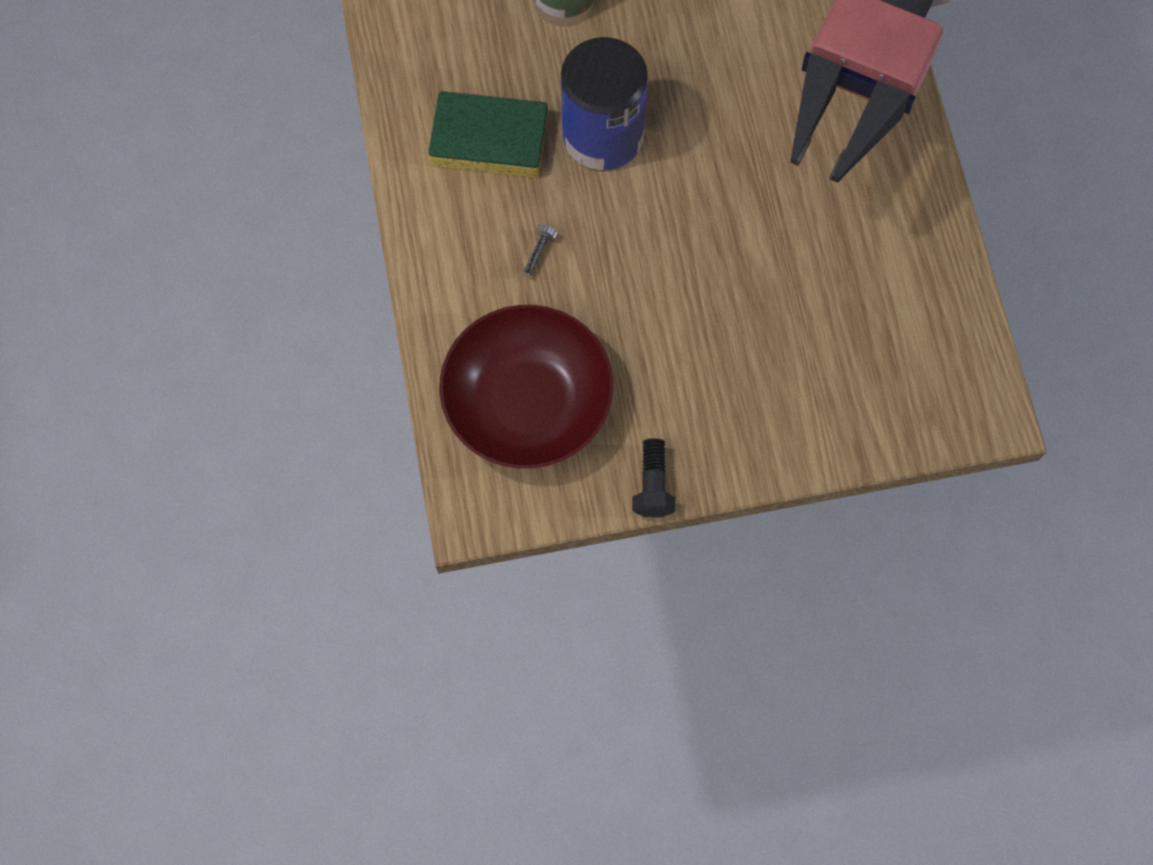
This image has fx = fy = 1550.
the sponge at 488,134 camera distance (m): 1.39
measured depth of the spot at pixel 585,107 (m): 1.30
the bolt at 653,482 distance from lens (m): 1.29
the spot at pixel 1151,519 observed depth (m): 2.12
the can at 603,103 z distance from camera (m): 1.30
nearest pick (the bowl at 526,386, the spot at pixel 1151,208): bowl at 526,386
the spot at pixel 382,315 camera distance (m): 2.22
the spot at pixel 940,56 z distance from camera (m): 2.34
